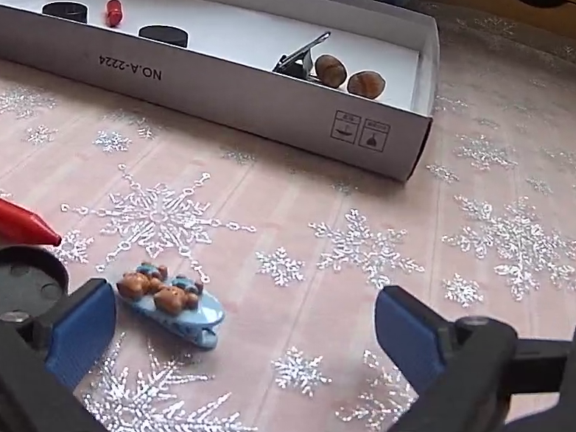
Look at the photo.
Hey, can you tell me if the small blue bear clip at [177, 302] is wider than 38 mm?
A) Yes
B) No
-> B)
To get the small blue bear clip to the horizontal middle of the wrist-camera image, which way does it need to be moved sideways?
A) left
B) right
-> B)
